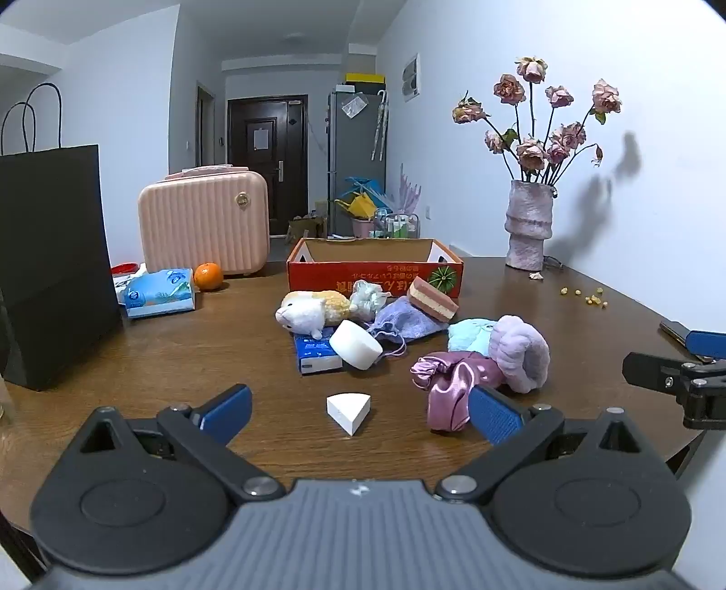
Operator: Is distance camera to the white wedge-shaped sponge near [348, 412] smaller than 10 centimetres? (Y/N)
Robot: N
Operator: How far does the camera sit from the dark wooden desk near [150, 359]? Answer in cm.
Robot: 41.2 centimetres
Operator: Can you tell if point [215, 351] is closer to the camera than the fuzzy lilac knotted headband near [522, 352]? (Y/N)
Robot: N
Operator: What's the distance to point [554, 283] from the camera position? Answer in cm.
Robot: 75.8 centimetres
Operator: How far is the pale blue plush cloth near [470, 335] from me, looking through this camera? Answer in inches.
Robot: 17.0 inches
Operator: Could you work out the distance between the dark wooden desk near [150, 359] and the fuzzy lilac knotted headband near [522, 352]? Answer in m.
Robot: 0.474 metres
